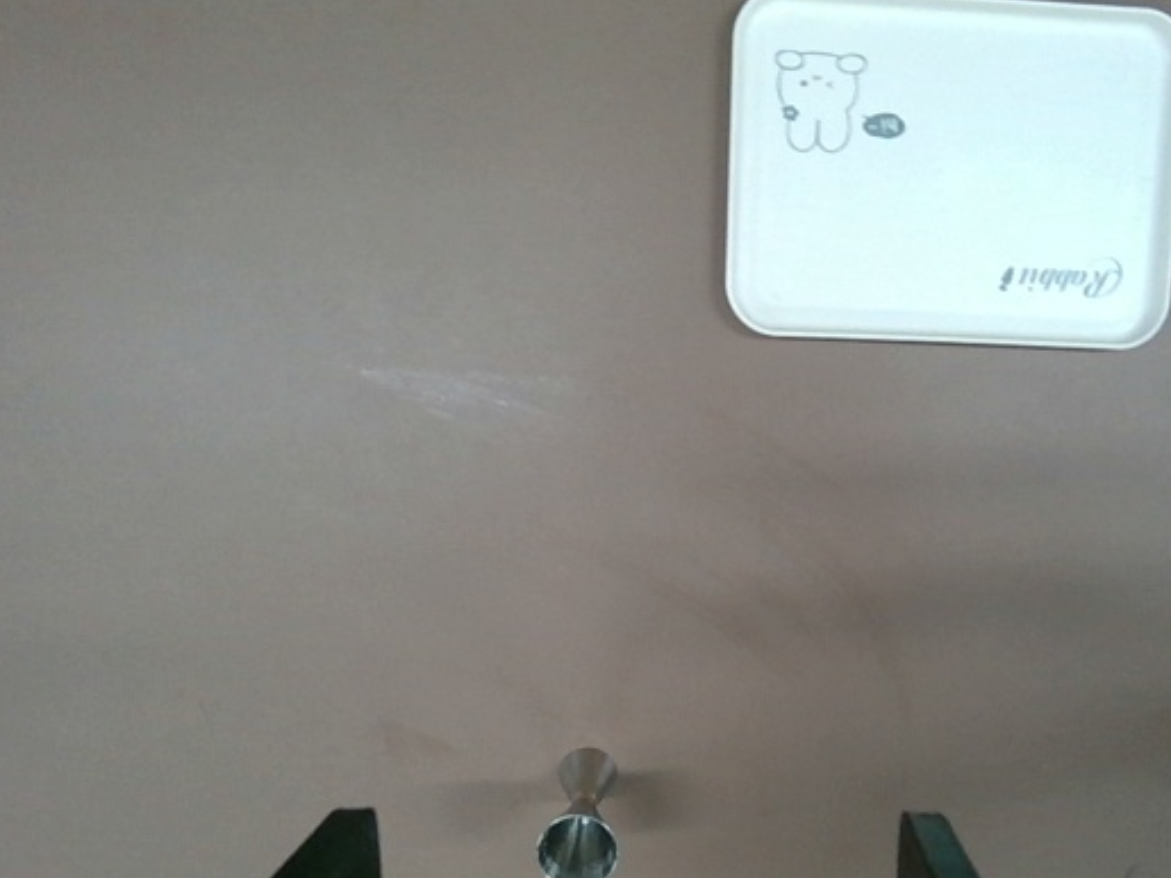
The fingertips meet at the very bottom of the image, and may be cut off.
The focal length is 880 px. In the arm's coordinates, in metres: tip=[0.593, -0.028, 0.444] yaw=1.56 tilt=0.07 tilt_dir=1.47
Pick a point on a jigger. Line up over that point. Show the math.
Jigger: pixel (576, 833)
Going straight down, the gripper lands at: (632, 562)
Gap right in the picture ~ -0.038 m
Gap up in the picture ~ -0.152 m
Picture right, in the arm's axes = (cos(yaw), sin(yaw)) = (cos(1.56), sin(1.56)) = (0.011, 1.000)
Picture up, in the arm's axes = (-sin(yaw), cos(yaw)) = (-1.000, 0.011)
Move = gap right * picture right + gap up * picture up = -0.038 * (0.011, 1.000) + (-0.152) * (-1.000, 0.011) = (0.152, -0.040) m
Target = tip + move = (0.593, -0.028) + (0.152, -0.040) = (0.745, -0.068) m
Distance to move = sqrt(0.152**2 + (-0.040)**2) = 0.157 m
Already lined up (within 0.02 m)? 0.157 >= 0.02, so no
